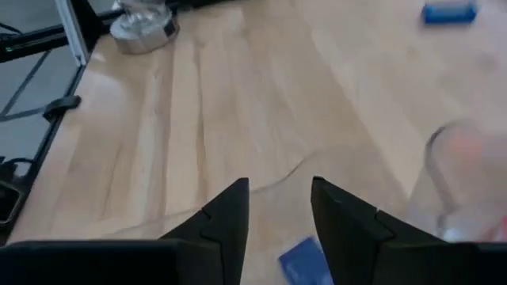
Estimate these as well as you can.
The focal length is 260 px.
Determine, in the wrist camera frame, whether the TCP must shift up or down to point straight at the blue block at pixel (303, 264).
down

I need to center on the blue block at pixel (303, 264). Shift left or right?
right

Would a 2 cm advance of the TCP along its approach vector fall short of the blue block at pixel (303, 264)? True or false?
True

